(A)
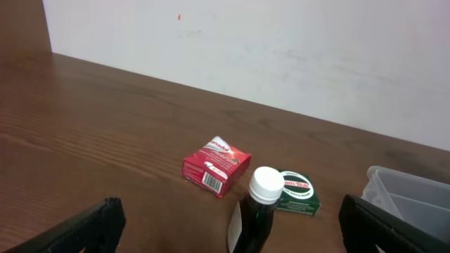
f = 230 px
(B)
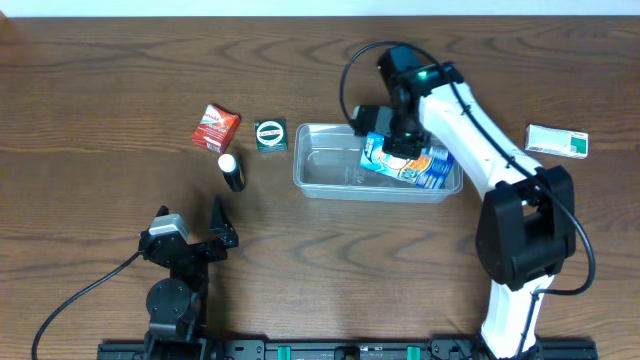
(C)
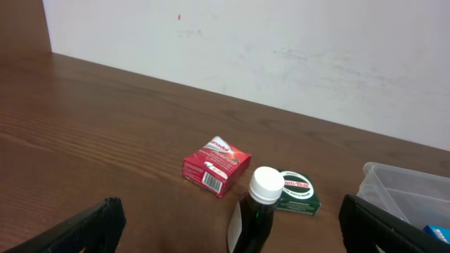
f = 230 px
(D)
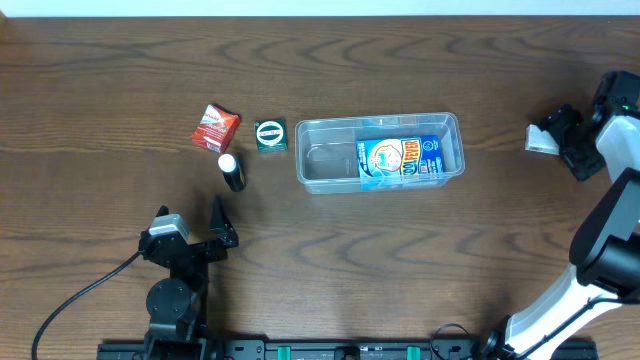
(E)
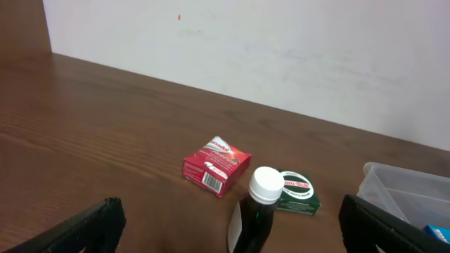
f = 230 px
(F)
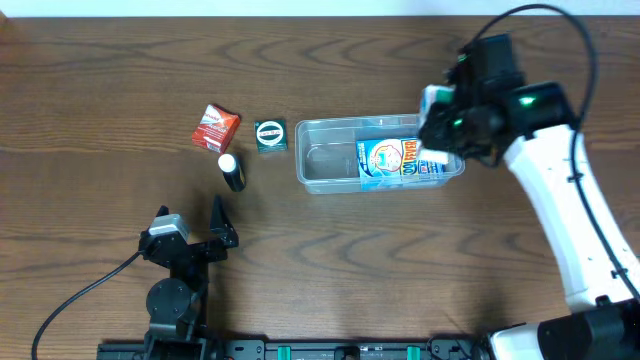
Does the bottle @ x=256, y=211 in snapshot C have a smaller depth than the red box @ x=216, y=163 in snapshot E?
yes
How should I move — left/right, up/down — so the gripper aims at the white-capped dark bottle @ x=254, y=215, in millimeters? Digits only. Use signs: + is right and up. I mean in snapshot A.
[+26, -95]
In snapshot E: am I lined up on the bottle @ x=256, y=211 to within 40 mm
no
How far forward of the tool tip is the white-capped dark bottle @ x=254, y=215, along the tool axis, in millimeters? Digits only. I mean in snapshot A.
83
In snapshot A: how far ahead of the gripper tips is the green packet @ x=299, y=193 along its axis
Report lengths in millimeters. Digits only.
178
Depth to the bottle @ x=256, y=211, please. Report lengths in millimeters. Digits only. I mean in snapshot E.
210
